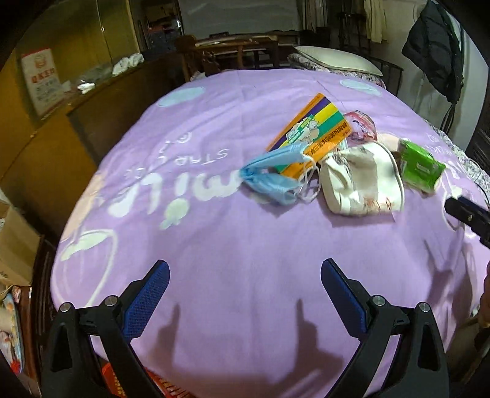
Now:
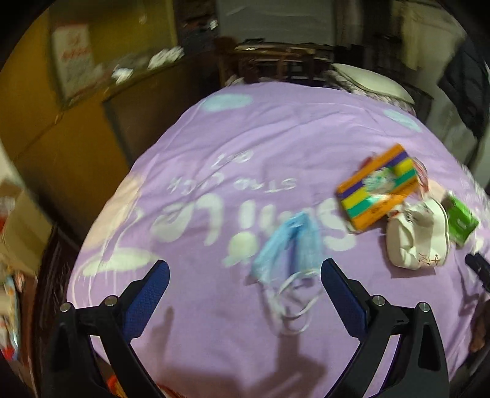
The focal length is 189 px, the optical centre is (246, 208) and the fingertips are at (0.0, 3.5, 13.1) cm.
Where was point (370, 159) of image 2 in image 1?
[297, 116]
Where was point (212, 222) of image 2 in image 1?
[153, 194]
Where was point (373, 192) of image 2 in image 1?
[296, 142]
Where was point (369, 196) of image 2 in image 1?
[292, 147]
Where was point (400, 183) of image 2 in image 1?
[327, 129]
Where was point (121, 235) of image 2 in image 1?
[86, 220]
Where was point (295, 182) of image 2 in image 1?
[229, 151]
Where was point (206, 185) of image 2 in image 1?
[152, 167]
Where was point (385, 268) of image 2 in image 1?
[324, 217]
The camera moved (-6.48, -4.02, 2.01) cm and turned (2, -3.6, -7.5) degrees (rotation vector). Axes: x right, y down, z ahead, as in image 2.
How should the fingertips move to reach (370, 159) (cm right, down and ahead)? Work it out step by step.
Match in image 1: (297, 116)
Lens distortion: too large to triangulate
Estimated depth ≈ 22.3 cm
Right of the camera ≈ 17.9 cm
Down from the camera ≈ -6.9 cm
Offset = (right, down, depth) - fingertips = (17.9, -6.9, 22.3) - (0.0, 3.5, 13.1) = (17.9, -10.4, 9.2) cm
Between the fingers? no
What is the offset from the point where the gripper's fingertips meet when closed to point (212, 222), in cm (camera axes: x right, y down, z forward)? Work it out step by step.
Match in image 1: (153, 194)
Lens distortion: too large to triangulate
Estimated depth ≈ 21.4 cm
Right of the camera = (x - centre x) · depth / focal length = (212 - 246) · 21.4 / 189 = -3.8 cm
Down from the camera = (y - centre y) · depth / focal length = (222 - 208) · 21.4 / 189 = 1.6 cm
Offset = (right, down, depth) - fingertips = (-3.8, 1.6, 21.4) - (0.0, 3.5, 13.1) = (-3.8, -1.9, 8.3) cm
Between the fingers? no
